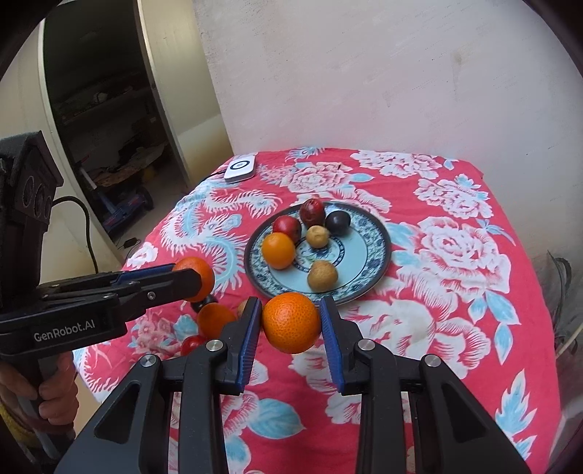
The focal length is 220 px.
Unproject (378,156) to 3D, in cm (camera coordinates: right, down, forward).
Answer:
(17.1, -17.6, 39.5)

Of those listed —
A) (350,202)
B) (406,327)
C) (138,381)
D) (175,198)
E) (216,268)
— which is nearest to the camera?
(138,381)

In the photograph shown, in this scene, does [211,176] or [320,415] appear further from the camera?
[211,176]

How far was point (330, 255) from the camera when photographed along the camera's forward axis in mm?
222

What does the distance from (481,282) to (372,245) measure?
12.5 cm

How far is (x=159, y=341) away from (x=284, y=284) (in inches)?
5.49

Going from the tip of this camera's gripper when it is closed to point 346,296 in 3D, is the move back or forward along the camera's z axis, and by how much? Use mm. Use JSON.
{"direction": "forward", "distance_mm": 46}

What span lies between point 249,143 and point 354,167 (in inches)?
10.51

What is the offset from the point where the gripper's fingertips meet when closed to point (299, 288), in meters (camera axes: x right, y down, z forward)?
(0.005, 0.002, 0.071)

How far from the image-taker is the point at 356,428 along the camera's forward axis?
106mm

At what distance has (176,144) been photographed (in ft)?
4.16

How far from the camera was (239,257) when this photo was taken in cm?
25.0

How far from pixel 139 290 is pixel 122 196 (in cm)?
269.1

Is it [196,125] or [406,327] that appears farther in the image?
[196,125]

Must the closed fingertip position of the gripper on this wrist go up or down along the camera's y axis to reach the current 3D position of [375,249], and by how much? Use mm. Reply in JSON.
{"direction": "up", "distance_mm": 32}

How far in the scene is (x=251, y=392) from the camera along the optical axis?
13.7 cm

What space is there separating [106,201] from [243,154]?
6.244ft

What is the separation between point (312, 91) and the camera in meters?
0.36

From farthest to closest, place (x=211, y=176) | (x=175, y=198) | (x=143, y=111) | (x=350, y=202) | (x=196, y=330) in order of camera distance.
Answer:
(x=143, y=111) → (x=175, y=198) → (x=211, y=176) → (x=350, y=202) → (x=196, y=330)

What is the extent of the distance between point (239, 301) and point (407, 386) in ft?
0.56

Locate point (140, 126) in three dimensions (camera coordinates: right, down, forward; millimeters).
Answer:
(-2205, -1717, 2352)

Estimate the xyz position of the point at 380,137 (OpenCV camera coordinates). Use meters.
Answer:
(0.176, -0.215, 0.387)

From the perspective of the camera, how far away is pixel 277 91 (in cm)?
38.3

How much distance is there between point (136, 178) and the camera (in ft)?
7.18

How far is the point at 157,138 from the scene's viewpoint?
2407 millimetres

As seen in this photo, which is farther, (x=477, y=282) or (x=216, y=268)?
(x=216, y=268)

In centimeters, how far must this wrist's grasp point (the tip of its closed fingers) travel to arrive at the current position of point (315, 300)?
5.7
